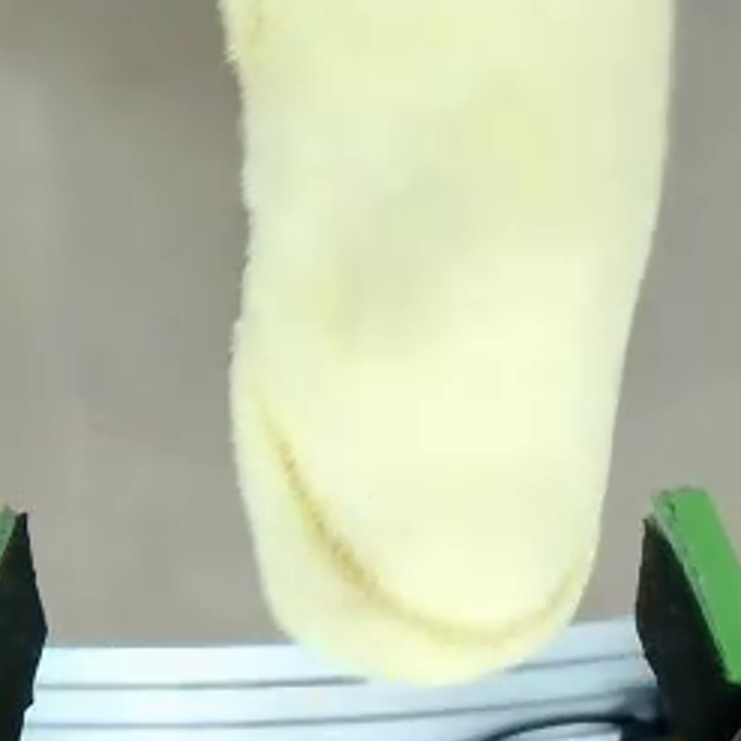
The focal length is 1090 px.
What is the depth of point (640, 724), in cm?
53.1
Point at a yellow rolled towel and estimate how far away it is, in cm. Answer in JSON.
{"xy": [439, 61], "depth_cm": 16.2}
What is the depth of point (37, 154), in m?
0.23
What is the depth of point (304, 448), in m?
0.20
